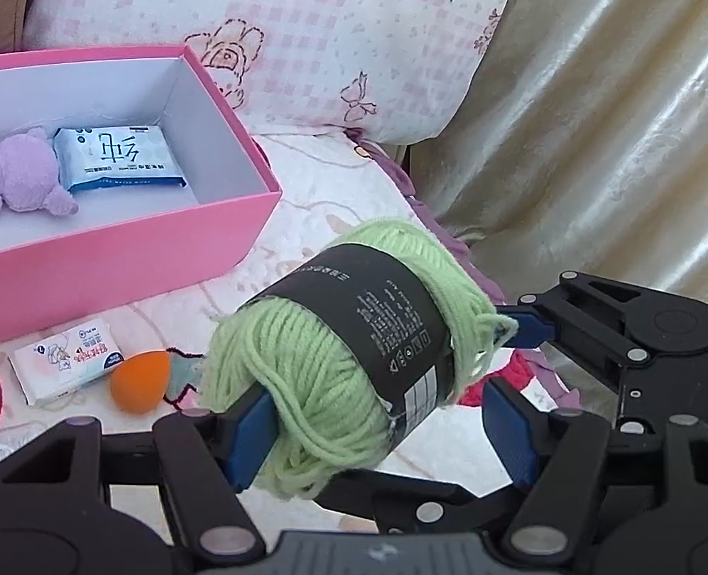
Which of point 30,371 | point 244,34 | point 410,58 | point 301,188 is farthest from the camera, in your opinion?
point 410,58

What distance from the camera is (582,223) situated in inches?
31.64

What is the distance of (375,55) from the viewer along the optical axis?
62.0cm

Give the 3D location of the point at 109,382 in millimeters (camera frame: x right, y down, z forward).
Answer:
(-184, 72, 364)

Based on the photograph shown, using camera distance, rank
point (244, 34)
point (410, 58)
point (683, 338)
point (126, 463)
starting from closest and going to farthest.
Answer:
point (126, 463) < point (683, 338) < point (244, 34) < point (410, 58)

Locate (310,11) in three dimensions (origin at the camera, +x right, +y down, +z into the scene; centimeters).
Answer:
(-5.0, -30.1, 52.4)

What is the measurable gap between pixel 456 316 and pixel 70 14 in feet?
1.419

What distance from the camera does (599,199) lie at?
777 millimetres

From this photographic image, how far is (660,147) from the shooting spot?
26.99 inches

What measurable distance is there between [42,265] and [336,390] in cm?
24.6

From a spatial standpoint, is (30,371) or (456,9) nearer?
(30,371)

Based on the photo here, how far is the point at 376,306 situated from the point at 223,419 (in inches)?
2.53

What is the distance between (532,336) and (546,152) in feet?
2.520

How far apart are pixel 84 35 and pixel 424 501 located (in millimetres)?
472

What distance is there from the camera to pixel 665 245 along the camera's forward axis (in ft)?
2.279

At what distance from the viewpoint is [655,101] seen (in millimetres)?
680

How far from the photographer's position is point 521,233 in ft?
2.919

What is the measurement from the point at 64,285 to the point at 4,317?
51mm

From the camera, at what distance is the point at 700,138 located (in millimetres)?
638

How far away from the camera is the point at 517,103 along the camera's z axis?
2.808ft

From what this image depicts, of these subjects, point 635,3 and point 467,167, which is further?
point 467,167

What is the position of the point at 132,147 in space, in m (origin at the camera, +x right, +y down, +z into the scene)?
(-0.218, -0.134, 0.474)

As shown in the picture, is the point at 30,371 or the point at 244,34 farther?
the point at 244,34
